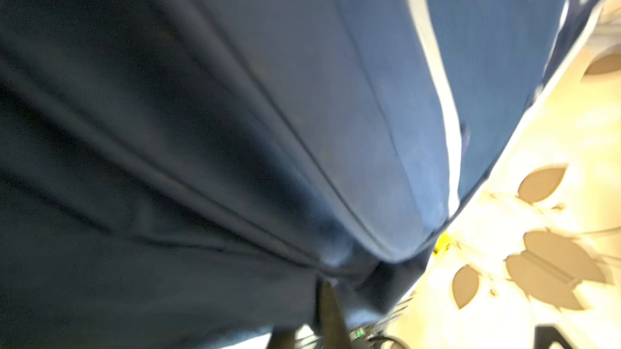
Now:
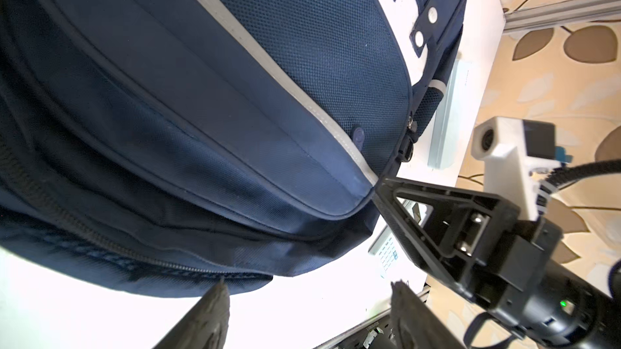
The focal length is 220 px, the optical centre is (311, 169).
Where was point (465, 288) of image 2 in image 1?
moved
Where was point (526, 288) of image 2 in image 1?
moved
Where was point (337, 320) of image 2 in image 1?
hidden
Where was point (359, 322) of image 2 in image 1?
hidden
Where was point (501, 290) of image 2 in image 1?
moved
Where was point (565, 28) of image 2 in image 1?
out of view
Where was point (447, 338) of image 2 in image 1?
on the gripper
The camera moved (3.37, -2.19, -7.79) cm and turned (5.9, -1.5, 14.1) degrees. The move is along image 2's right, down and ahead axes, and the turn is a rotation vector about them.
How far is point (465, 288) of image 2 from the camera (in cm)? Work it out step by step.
Match in image 1: it moved, so can't triangulate
Depth by eye ≈ 15.6 cm
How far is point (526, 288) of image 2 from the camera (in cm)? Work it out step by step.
Match in image 1: it moved, so can't triangulate
Depth by eye ≈ 13.9 cm
